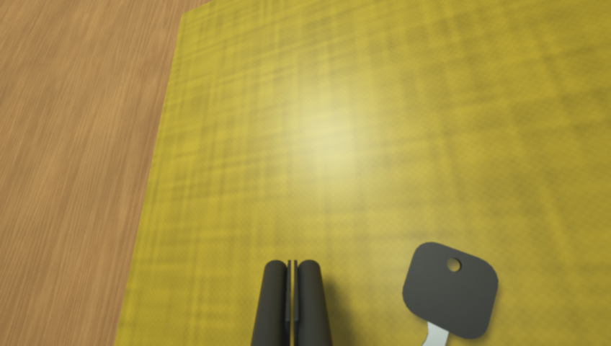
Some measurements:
Looking at the image, is the point at (501, 130) situated on the gripper's left or right?
That's right.

Looking at the image, is the key situated on the gripper's left or right?
That's right.

Looking at the image, is the point at (72, 260) situated on the gripper's left or right?
That's left.

Looking at the image, is the point at (12, 295) situated on the gripper's left or right?
That's left.

How far forward until the jaws are level with the point at (72, 260)? Report lengths in centimetres.
It's 5.9 cm.

